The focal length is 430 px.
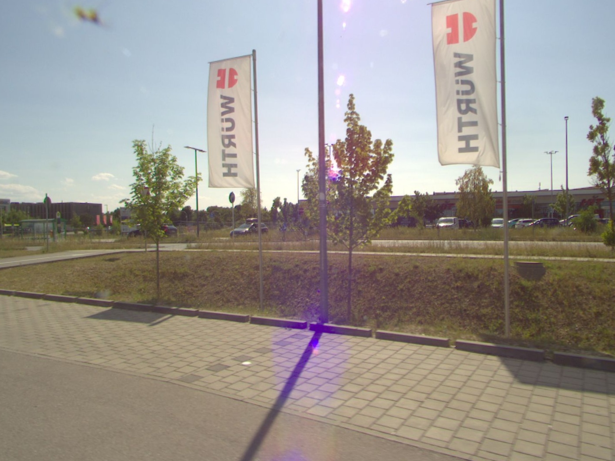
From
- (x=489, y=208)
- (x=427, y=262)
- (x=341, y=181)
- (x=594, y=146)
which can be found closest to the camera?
(x=341, y=181)

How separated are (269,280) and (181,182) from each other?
176 inches

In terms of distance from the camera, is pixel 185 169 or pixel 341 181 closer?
pixel 341 181

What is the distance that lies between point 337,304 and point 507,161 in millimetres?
6183

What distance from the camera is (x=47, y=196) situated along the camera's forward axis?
22644 mm

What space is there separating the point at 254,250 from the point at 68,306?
9821 millimetres

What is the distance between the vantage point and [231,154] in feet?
43.7

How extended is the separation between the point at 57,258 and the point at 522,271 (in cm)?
1797

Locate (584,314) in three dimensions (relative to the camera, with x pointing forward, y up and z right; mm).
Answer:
(9877, -1905, 6478)

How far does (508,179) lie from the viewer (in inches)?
382

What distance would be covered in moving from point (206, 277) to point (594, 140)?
49.6 feet

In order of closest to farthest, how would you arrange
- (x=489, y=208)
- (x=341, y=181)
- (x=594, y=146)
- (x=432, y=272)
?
(x=341, y=181) → (x=432, y=272) → (x=594, y=146) → (x=489, y=208)

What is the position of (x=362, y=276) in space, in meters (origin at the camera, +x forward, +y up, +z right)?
(13.69, -1.40, 1.74)

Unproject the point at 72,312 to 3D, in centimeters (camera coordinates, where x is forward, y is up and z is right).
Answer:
(820, -148, -440)

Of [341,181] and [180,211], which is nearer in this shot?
[341,181]

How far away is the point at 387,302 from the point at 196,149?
25.6m

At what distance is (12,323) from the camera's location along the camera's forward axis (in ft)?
23.9

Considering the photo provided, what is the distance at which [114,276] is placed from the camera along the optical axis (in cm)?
1580

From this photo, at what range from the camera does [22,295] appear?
10.0 meters

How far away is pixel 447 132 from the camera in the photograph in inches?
395

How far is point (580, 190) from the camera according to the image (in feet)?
238

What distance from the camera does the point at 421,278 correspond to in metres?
12.6

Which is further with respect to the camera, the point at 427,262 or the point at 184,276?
the point at 184,276
